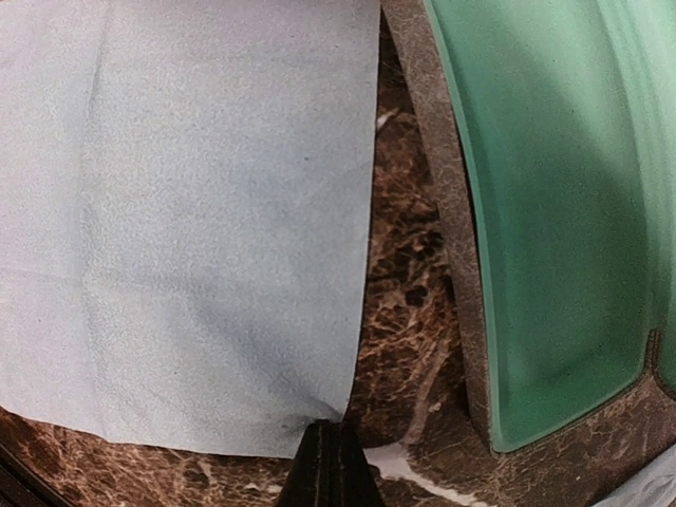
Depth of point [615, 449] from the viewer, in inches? 4.5 in
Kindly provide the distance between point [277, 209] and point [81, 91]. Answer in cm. 6.2 cm
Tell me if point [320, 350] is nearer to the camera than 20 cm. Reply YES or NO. YES
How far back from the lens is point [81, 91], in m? 0.073 m
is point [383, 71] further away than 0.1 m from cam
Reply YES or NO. NO
